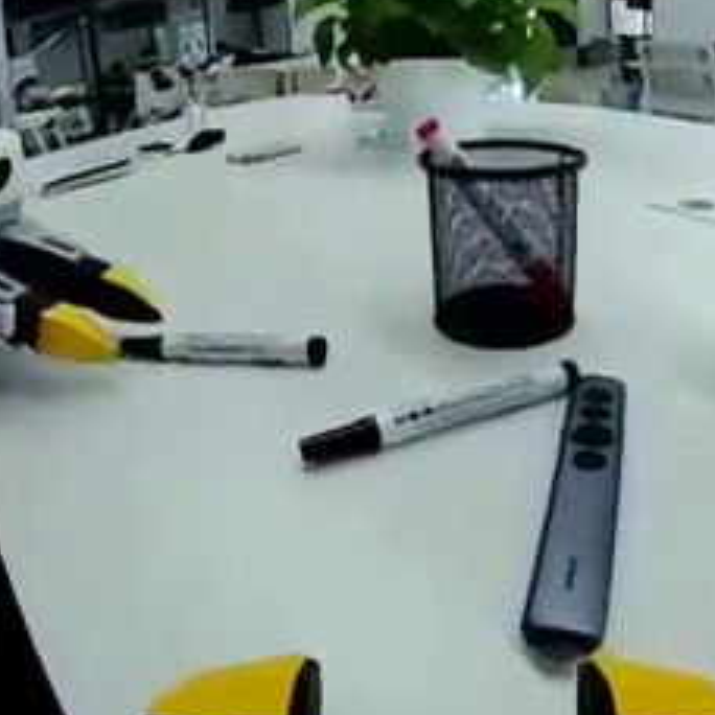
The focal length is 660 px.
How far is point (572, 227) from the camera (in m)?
0.34
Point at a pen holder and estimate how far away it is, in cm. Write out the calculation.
Pixel: (503, 243)
Endpoints: (431, 233), (575, 241)
Apparent span = sqrt((575 - 431)^2 + (241 - 233)^2) = 144 px
Actual span: about 7.6 cm
Distance from the camera = focal length * actual span / apparent span = 660 * 7.6 / 144 = 34.8 cm
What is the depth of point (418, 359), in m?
0.35
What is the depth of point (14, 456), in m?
0.28
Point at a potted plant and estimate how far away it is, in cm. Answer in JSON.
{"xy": [443, 4], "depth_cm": 71.8}
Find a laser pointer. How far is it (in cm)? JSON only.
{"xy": [575, 515], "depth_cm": 21.4}
